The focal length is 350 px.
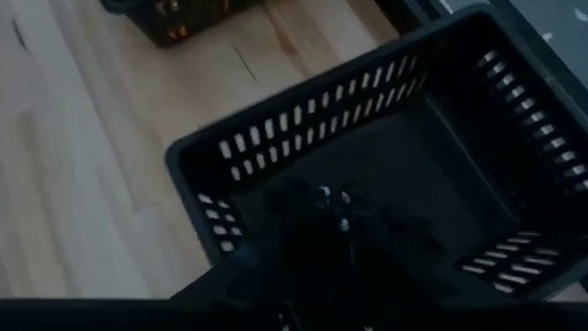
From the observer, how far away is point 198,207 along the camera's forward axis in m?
0.123

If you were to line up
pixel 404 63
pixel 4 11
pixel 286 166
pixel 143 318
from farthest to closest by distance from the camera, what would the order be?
pixel 4 11 > pixel 286 166 > pixel 404 63 > pixel 143 318

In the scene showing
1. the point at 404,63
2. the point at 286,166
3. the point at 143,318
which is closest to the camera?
the point at 143,318

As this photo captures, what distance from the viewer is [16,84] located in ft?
0.636

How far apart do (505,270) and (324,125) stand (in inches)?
3.98

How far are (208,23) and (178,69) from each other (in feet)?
0.103

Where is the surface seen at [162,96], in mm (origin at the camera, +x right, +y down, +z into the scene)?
(-75, -39, 196)

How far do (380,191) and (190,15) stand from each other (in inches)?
5.33

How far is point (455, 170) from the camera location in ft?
0.620

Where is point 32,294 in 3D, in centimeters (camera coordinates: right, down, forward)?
(-12.6, 6.2, 16.2)

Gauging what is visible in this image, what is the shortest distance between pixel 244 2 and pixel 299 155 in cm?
9.7

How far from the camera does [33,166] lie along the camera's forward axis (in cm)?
18.0

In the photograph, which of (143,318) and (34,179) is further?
(34,179)

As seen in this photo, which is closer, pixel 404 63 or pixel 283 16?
pixel 404 63

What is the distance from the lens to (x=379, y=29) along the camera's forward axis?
218mm

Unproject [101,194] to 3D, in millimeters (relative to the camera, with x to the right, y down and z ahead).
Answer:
(-101, 15, 178)

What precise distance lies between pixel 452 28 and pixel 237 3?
115 millimetres

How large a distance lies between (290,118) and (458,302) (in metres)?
0.105

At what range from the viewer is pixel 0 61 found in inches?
7.78

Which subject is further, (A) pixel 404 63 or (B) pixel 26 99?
(B) pixel 26 99

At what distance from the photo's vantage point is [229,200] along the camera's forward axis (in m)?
0.171

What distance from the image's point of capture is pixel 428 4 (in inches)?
7.99

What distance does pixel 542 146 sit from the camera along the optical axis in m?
0.161
